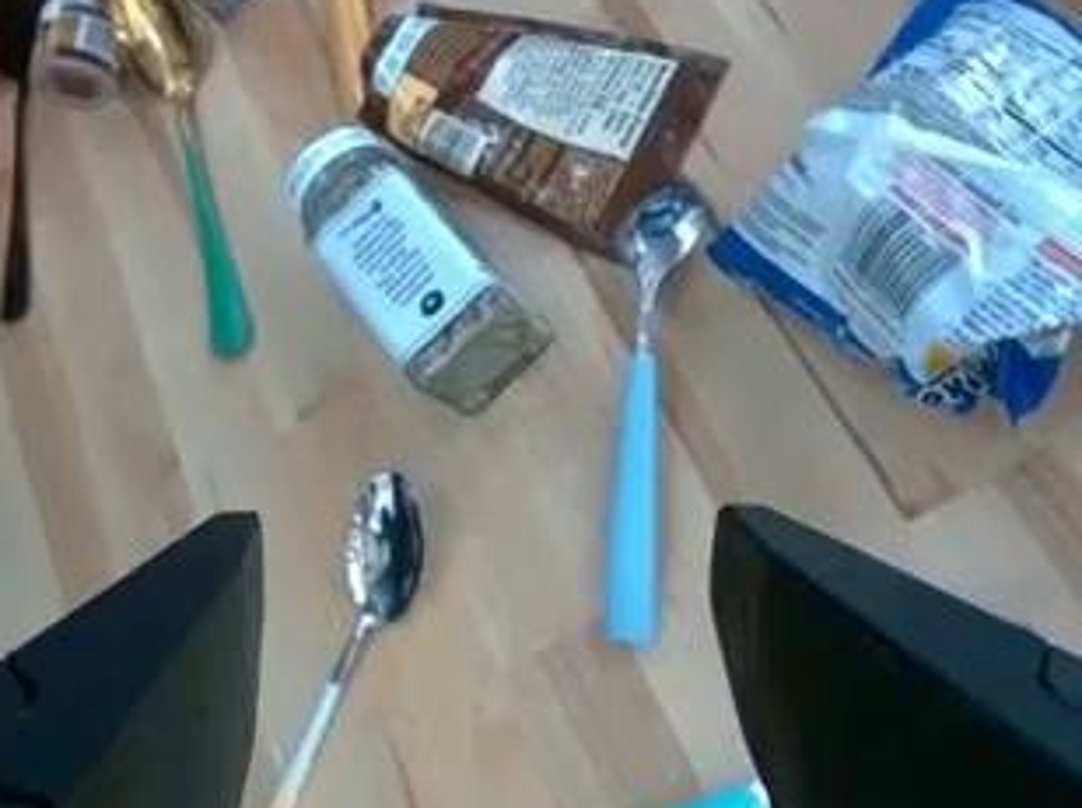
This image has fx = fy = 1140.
**How far into the scene is the jar at (460, 334), counting from the camera? In centimeters, please. Round it.**
36 cm

**How far off is the teal-handled metal spoon at (155, 22) from whoever took this picture? In centimeters, please. Round it.**
51 cm

**How long is the jar at (460, 334) physically? In centimeters, please. Round it.**
11 cm

**Not the length, the width: how wide is the jar at (460, 334)? In centimeters, please. Round it.**
4 cm

**What's the as-the-crow-flies distance from the teal-handled metal spoon at (155, 22) to the jar at (460, 334)? In centimeters, please. Round it.**
25 cm

